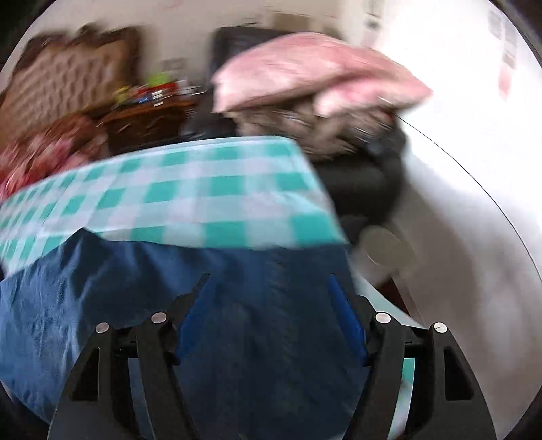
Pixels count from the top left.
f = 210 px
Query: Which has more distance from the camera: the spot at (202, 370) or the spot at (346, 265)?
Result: The spot at (346, 265), by depth.
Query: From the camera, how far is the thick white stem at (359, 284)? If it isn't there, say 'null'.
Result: null
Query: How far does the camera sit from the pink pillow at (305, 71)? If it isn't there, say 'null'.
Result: I'd estimate 50.2 centimeters.
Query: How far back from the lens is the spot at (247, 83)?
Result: It's roughly 51.5 centimeters from the lens.
